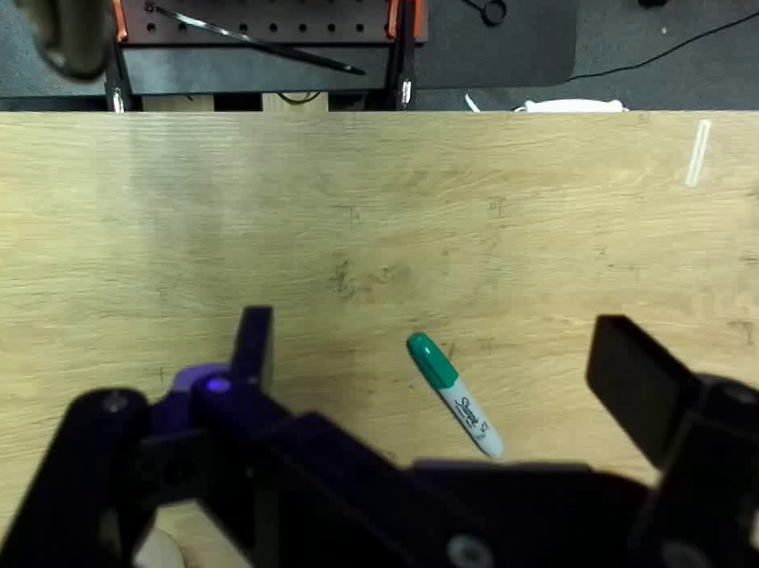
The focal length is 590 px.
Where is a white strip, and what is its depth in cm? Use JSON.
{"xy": [697, 152], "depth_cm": 51.9}
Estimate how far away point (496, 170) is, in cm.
48.7
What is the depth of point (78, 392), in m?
0.461
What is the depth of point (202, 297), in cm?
46.4
